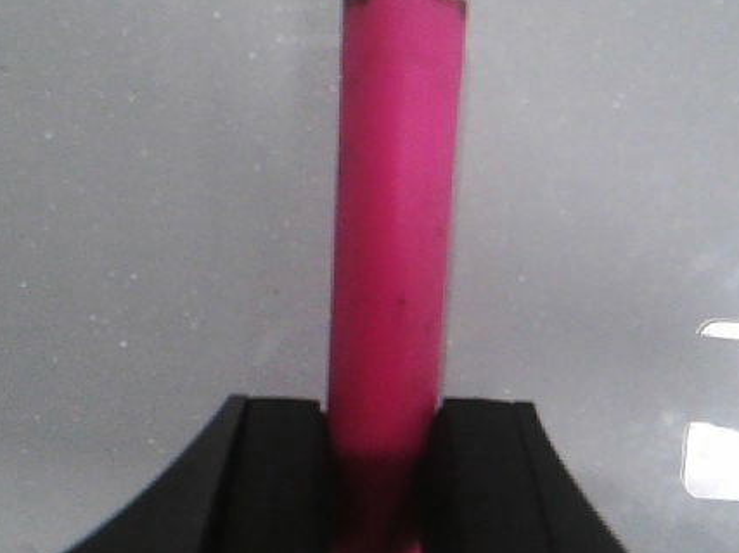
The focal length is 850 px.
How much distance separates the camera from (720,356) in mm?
122

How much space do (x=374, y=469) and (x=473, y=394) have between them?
0.077ft

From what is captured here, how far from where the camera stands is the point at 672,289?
120 millimetres

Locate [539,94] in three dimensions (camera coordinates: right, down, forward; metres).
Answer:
(0.023, -0.024, 0.113)

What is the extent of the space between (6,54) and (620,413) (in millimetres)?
100

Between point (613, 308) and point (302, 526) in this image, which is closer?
point (302, 526)

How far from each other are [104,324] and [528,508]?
6.8 cm

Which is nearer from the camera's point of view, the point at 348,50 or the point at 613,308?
the point at 348,50

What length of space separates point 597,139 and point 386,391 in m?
0.045

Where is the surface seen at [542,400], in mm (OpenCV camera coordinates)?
(25, 18, 125)

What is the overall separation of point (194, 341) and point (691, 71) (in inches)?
3.06

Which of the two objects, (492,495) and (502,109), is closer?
(492,495)

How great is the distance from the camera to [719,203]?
0.116 meters

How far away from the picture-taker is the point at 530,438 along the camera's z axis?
10.4 cm

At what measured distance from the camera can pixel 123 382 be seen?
126 mm

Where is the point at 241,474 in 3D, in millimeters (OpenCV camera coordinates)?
(-15, 23, 97)

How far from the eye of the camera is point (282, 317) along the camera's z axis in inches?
4.81

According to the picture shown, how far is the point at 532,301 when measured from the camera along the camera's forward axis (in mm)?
120

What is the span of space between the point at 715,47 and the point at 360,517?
76mm

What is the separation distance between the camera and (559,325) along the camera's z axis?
0.121 m

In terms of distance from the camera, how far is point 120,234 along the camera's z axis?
0.398ft
